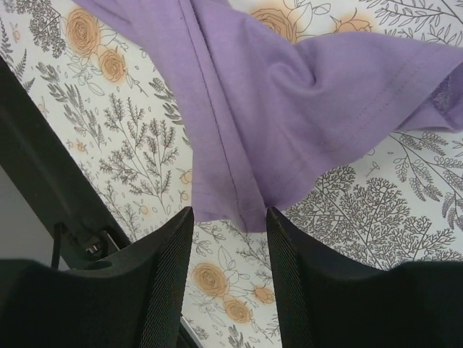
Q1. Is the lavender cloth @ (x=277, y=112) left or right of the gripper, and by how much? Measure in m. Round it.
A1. Right by 0.03 m.

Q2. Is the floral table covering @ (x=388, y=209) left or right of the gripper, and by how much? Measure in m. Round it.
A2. Right by 0.11 m.

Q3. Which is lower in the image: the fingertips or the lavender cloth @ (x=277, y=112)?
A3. The fingertips.

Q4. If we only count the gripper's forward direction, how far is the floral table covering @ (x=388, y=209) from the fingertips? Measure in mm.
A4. Approx. 28 mm.

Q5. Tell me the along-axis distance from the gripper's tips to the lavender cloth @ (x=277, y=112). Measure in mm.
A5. Approx. 60 mm.

